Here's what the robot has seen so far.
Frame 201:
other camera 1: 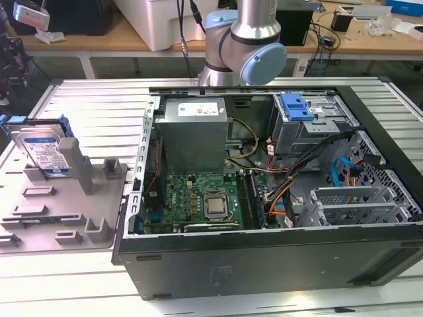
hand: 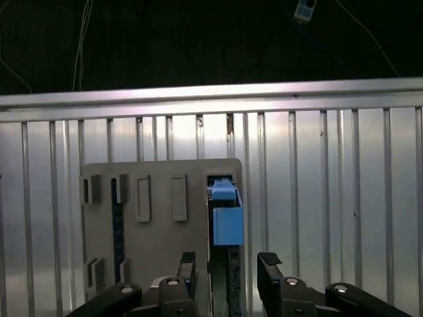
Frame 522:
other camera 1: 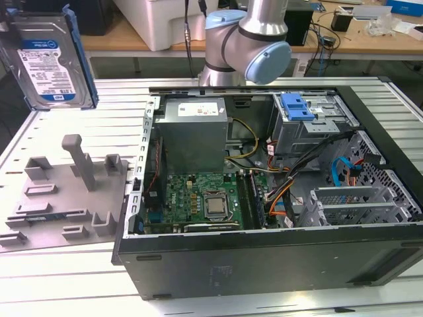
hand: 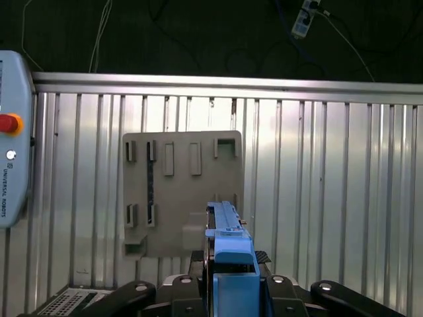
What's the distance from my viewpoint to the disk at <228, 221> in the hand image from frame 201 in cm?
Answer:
18 centimetres
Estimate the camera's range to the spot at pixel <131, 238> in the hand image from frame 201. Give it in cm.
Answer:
34 centimetres
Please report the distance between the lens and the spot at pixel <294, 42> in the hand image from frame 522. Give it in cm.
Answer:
129 centimetres
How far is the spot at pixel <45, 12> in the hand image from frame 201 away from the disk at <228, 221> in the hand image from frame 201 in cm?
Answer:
150 centimetres
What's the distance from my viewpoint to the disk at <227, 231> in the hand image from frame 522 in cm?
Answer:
15 centimetres
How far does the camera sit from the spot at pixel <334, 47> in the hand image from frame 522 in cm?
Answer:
129 centimetres
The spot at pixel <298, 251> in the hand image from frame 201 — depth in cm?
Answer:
34 centimetres
